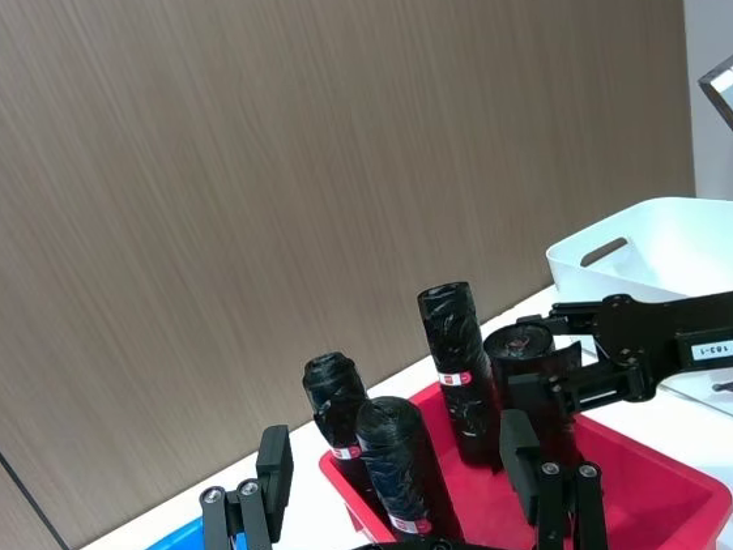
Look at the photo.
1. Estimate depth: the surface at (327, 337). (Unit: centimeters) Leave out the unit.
60
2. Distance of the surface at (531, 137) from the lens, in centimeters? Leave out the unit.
67
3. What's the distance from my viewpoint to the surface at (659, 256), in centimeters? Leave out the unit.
63
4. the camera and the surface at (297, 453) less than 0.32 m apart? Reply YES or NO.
NO.
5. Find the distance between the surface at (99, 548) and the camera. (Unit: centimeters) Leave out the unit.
52
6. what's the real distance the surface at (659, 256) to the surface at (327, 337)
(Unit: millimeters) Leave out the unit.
421
